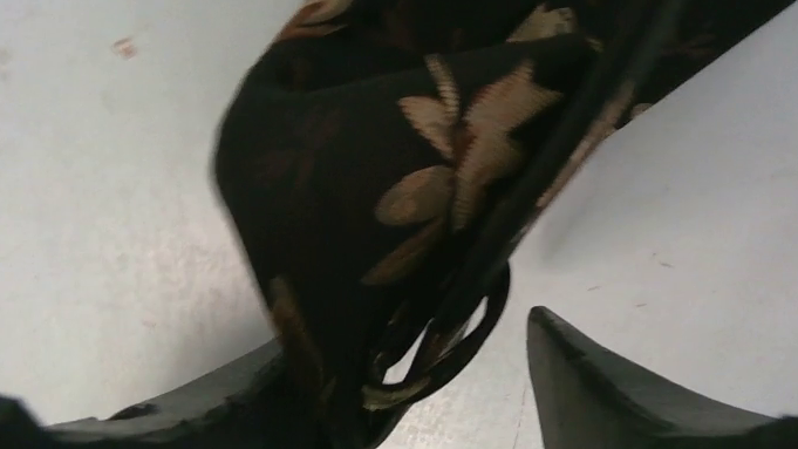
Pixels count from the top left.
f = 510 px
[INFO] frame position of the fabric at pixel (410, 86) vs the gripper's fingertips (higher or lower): higher
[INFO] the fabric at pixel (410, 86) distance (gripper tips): 0.078 metres
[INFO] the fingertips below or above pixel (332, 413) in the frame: above
